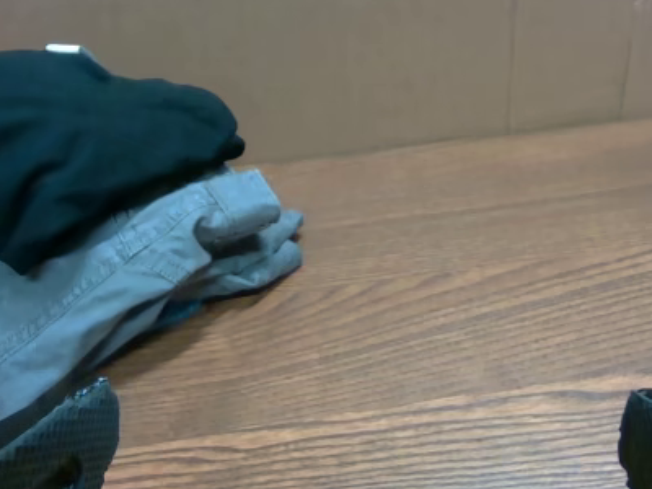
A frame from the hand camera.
1. Along the gripper's pointing direction, would the black fabric @ (48, 140) lie beyond a 17 inches advance?
no
2. For alignment with the grey cloth @ (22, 326), would you move the gripper left or right?
left
3. Would a move to the left bring the gripper in line with the black fabric @ (48, 140)?
yes
4. Please tell me the depth of the grey cloth @ (22, 326) as seen from the camera. Measure in inches. No need to be exact. Don't use digits.
twelve inches
